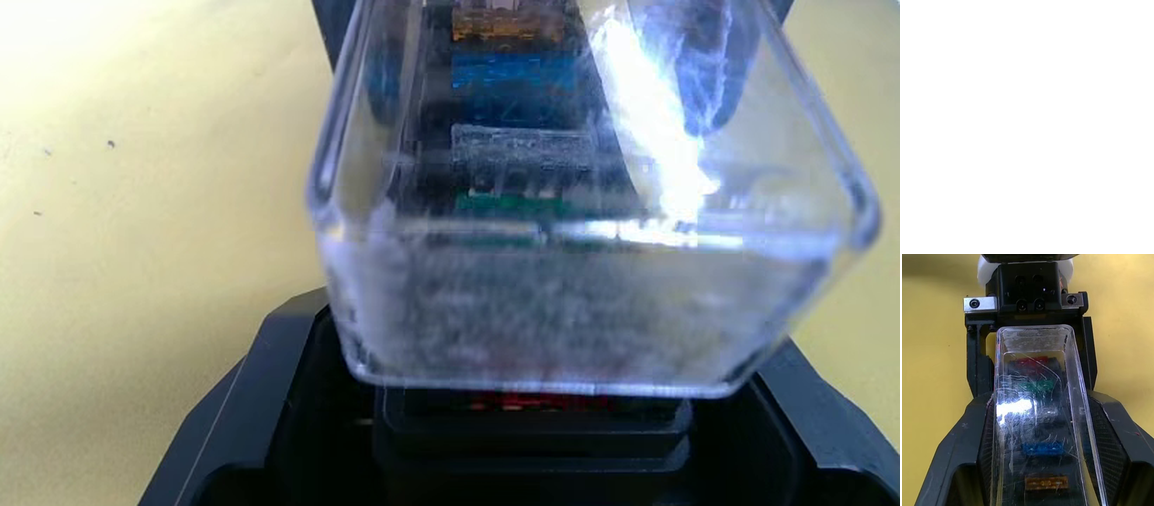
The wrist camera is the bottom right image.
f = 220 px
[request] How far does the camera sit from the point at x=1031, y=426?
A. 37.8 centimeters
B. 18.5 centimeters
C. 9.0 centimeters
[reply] C. 9.0 centimeters
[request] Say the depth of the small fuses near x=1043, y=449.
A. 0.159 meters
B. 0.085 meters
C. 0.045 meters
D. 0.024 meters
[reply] B. 0.085 meters
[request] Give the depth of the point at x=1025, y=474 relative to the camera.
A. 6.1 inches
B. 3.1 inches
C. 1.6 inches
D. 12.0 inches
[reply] B. 3.1 inches
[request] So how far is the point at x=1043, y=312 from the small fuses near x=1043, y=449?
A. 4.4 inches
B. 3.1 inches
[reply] B. 3.1 inches
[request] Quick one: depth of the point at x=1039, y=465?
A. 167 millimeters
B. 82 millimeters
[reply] B. 82 millimeters
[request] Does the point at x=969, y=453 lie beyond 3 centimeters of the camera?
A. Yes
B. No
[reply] A. Yes
